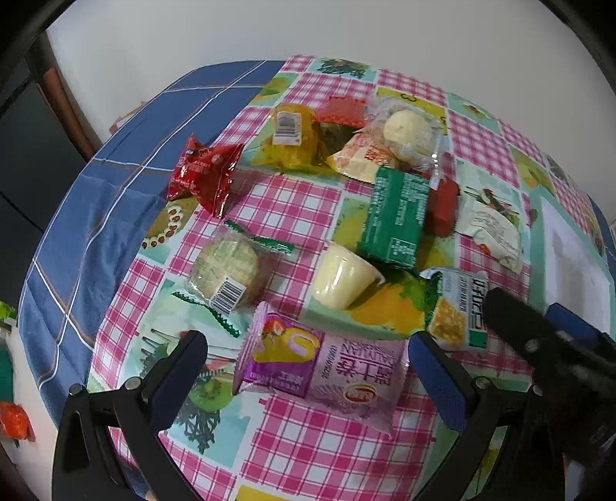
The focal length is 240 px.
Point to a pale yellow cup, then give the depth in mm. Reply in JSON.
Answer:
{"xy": [342, 278], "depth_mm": 142}

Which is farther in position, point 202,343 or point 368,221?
point 368,221

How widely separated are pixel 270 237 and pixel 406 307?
121mm

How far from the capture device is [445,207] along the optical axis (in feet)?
0.574

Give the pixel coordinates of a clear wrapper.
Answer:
(227, 269)

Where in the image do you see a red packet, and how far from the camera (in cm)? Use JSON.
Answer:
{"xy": [203, 173], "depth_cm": 17.4}

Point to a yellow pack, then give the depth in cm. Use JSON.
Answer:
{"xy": [292, 135], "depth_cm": 18.3}

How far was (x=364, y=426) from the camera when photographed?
0.418 ft

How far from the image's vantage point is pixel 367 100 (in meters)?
0.274

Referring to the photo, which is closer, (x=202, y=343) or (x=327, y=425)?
(x=202, y=343)

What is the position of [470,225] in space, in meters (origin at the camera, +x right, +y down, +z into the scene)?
(0.155, -0.038, 0.184)

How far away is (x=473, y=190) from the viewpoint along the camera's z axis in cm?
21.7

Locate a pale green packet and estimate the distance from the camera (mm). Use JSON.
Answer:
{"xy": [492, 231], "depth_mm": 173}

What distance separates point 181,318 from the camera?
16.3 centimetres

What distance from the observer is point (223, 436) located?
0.122 metres

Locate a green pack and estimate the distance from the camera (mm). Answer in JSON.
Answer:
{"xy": [396, 215], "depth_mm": 157}

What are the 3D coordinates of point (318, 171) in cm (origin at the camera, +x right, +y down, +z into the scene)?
(1.0, -8.5, 20.3)

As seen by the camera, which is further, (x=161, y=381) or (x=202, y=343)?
(x=202, y=343)

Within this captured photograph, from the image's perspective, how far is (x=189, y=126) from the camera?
26.9 cm

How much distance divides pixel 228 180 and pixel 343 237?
0.111 meters

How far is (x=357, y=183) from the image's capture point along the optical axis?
0.212 meters

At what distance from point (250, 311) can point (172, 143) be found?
26.2 cm

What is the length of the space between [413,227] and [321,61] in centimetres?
37.3
